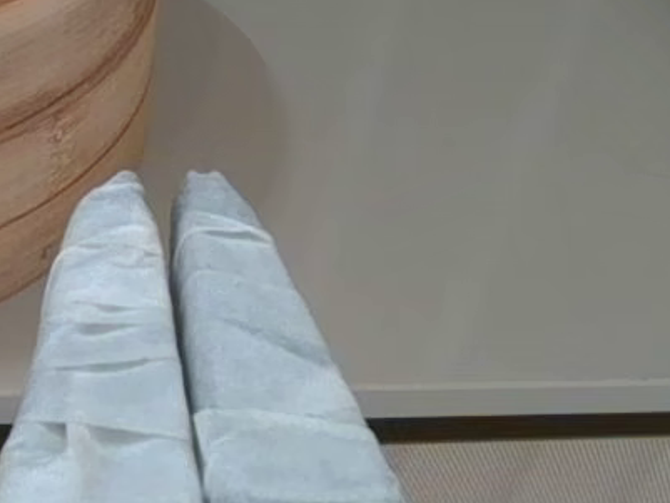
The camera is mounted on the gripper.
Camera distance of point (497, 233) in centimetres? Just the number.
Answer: 41.9
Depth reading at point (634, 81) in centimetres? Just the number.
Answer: 50.9
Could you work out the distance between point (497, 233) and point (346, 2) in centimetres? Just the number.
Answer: 15.9
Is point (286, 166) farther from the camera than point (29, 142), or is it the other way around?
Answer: point (286, 166)
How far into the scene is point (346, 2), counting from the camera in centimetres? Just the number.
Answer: 52.1
